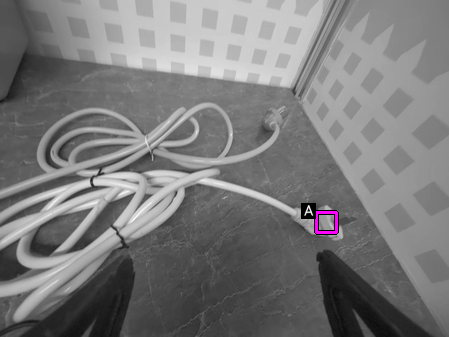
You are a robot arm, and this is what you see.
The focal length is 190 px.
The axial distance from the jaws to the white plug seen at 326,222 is 9.2 cm.
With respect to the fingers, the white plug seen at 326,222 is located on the right.
